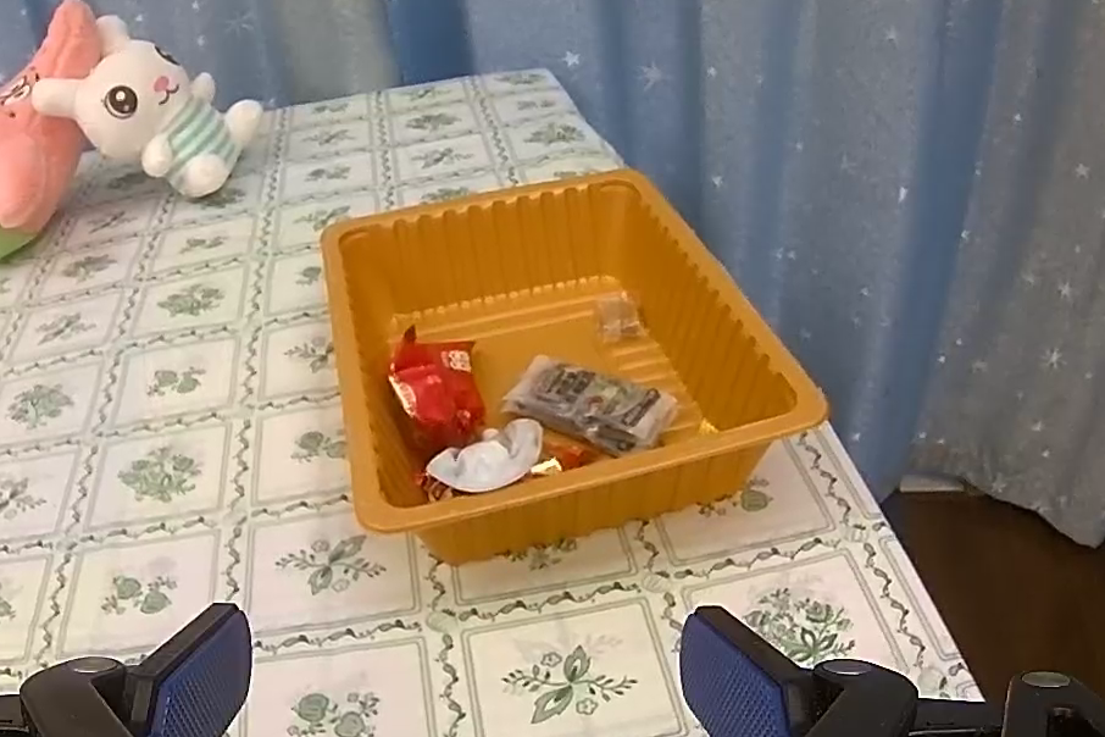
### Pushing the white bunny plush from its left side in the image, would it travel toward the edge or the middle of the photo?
the middle

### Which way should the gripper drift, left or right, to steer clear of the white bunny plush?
right

